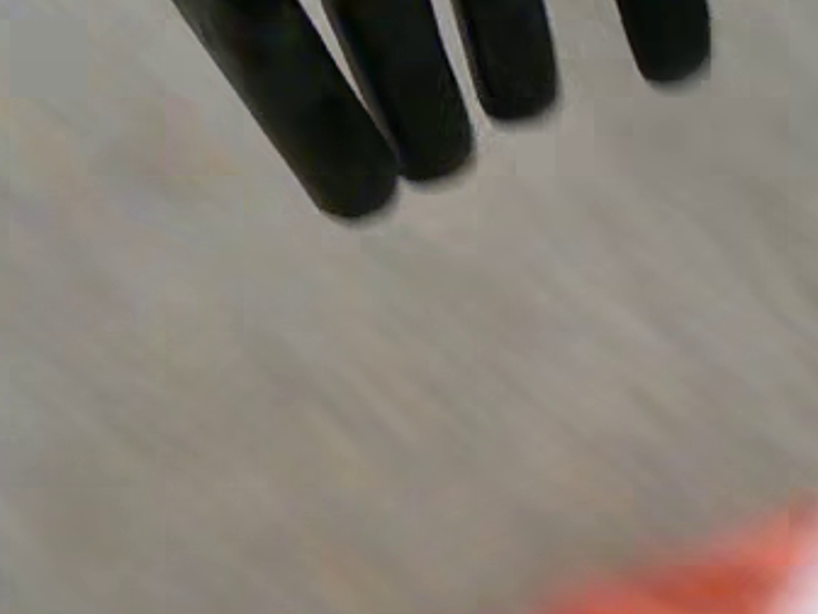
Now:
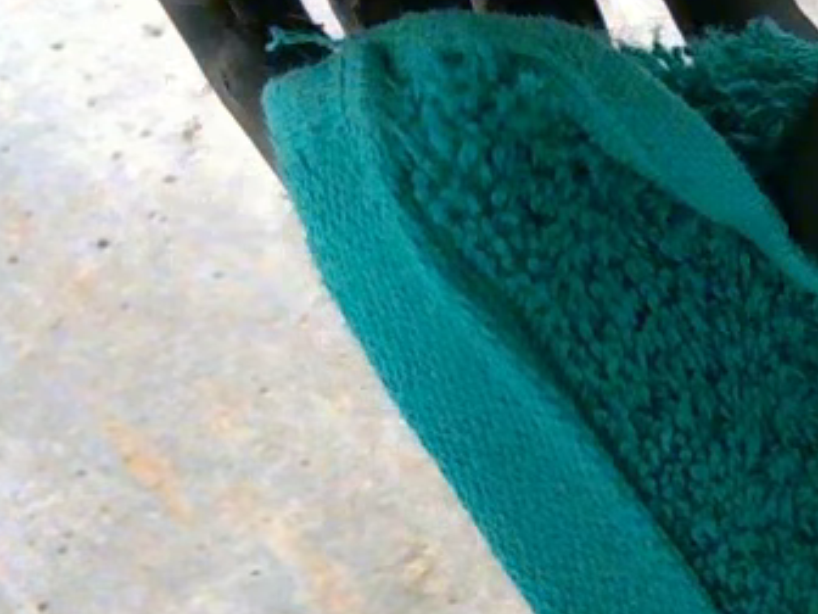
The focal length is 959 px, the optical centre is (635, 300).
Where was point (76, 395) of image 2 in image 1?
out of view
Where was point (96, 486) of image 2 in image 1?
out of view
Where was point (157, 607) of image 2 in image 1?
out of view
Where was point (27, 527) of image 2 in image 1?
out of view
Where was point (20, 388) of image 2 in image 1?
out of view
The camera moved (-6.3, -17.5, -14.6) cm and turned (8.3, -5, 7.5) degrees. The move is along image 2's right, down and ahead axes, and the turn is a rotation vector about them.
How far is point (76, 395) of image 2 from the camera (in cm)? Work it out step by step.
Same point in image 1: out of view, so can't triangulate
Depth by eye ≈ 68.8 cm
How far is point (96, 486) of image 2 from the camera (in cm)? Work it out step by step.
Same point in image 1: out of view, so can't triangulate
Depth by eye ≈ 68.0 cm
